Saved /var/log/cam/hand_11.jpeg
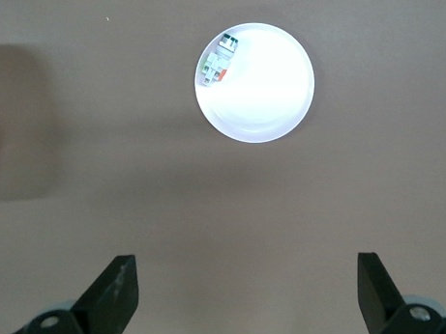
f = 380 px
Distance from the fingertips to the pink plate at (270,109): 440 millimeters.
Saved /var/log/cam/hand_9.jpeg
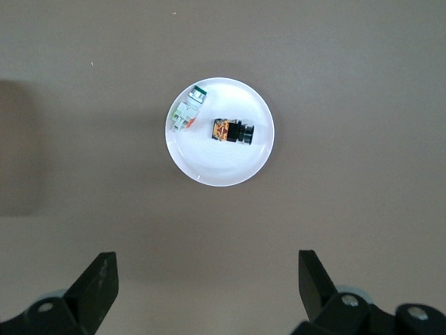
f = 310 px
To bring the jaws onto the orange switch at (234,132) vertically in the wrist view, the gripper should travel 41 millimeters up.
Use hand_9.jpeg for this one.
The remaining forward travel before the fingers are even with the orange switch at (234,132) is 346 millimeters.
